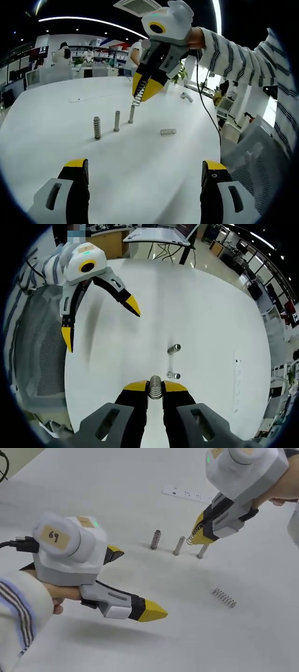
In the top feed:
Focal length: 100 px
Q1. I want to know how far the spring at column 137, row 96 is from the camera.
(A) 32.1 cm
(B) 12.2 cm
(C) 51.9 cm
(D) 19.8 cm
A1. D

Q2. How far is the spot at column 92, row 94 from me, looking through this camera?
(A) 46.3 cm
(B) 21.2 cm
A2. A

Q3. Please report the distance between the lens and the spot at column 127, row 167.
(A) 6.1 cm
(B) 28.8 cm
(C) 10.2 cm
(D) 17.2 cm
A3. D

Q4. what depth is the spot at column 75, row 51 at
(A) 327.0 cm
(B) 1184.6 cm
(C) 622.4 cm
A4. A

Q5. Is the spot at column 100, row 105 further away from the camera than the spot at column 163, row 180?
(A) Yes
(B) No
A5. A

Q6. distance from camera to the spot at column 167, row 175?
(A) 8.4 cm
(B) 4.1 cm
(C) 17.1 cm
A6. C

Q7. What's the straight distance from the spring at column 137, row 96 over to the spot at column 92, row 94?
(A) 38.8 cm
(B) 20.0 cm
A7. A

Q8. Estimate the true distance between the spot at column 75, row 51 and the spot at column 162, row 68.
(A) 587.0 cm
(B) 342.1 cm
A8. A

